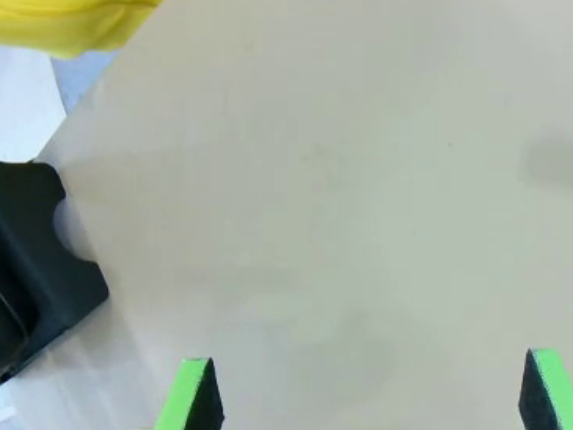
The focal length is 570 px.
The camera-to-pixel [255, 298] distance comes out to 44.6 centimeters.
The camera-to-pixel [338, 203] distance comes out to 37.9 centimeters.
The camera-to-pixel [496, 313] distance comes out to 32.2 centimeters.
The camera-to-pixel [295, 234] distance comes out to 40.7 centimeters.
